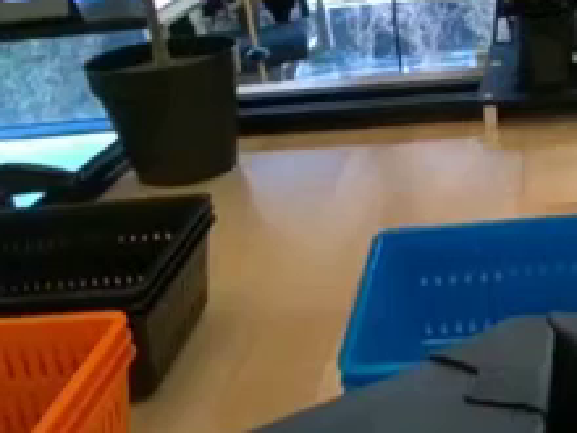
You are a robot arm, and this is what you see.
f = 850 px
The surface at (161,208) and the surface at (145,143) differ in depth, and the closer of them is the surface at (161,208).
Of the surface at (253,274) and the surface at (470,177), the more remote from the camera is the surface at (470,177).
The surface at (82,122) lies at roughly 376.2 cm from the camera.
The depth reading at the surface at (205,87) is 70.4 cm.
